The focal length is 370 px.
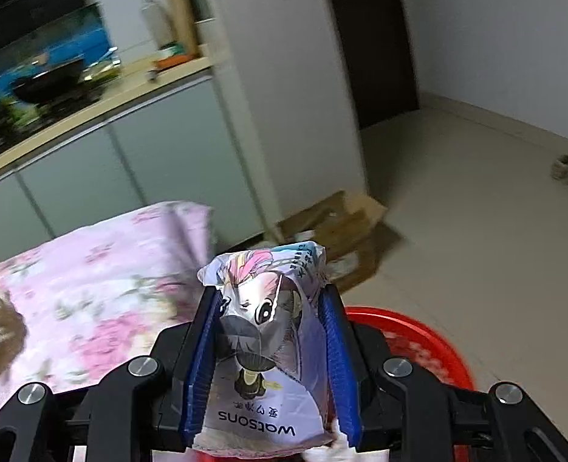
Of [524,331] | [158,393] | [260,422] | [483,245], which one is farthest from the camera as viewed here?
[483,245]

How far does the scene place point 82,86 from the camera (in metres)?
1.217

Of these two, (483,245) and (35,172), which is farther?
(483,245)

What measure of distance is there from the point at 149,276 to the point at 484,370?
2.910 ft

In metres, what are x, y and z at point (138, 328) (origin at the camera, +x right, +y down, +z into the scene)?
(-0.139, 0.096, 0.335)

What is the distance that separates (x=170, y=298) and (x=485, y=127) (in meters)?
2.028

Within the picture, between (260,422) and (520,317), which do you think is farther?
(520,317)

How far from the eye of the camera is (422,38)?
1.952 metres

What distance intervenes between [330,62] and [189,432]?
1078mm

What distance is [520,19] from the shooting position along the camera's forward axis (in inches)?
50.88

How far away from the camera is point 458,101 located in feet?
6.513

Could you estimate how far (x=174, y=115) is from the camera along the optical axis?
1147 mm

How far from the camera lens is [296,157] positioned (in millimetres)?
1107

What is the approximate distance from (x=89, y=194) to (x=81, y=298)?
0.876 meters

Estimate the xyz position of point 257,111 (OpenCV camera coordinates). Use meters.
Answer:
(-0.072, -0.326, 0.988)

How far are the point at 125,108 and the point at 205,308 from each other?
115.4cm

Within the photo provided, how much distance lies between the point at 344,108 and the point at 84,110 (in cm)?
82.2

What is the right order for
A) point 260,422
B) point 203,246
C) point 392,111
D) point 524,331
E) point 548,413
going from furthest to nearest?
point 392,111, point 524,331, point 548,413, point 203,246, point 260,422

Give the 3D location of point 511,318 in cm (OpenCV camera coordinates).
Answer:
(67.4, 26.9, 94.0)

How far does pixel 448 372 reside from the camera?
0.845ft

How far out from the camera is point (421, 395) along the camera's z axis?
0.233 ft

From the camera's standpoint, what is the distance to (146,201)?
1245 mm

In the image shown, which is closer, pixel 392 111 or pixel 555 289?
pixel 555 289
